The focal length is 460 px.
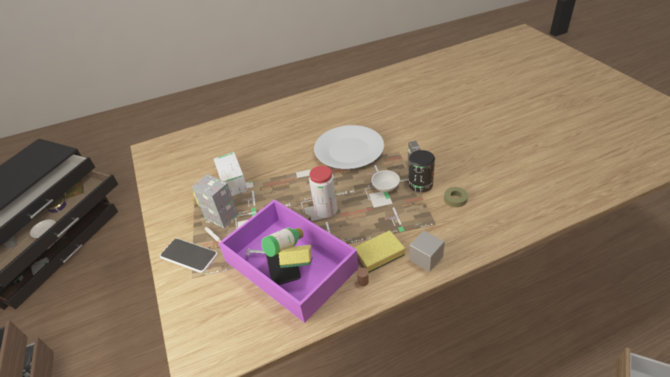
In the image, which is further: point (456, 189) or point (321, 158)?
point (321, 158)

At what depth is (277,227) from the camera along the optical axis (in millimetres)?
1311

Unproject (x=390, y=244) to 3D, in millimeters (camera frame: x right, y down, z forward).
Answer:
(145, 145, 1195)

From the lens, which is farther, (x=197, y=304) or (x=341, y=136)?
(x=341, y=136)

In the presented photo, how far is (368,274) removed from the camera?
1130 millimetres

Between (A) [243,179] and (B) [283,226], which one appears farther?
(A) [243,179]

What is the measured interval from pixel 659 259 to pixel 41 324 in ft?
9.34

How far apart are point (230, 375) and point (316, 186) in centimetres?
50.8

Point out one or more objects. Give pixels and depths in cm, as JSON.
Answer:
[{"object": "box", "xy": [231, 173], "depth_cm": 140.3}, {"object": "sponge", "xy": [379, 251], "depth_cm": 118.0}, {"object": "bottle", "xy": [281, 240], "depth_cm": 113.7}]

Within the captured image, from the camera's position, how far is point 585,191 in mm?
1311

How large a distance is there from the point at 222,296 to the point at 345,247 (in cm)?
33.6

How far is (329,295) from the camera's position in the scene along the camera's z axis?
3.675 ft

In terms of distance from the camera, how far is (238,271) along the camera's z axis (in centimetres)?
121.5

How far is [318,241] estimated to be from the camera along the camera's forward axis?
123.9cm

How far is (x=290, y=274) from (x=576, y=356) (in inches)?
51.13

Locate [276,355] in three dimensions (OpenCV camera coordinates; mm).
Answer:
(-132, 376, 1030)

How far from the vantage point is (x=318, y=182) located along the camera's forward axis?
4.026 feet

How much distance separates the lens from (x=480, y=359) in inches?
71.46
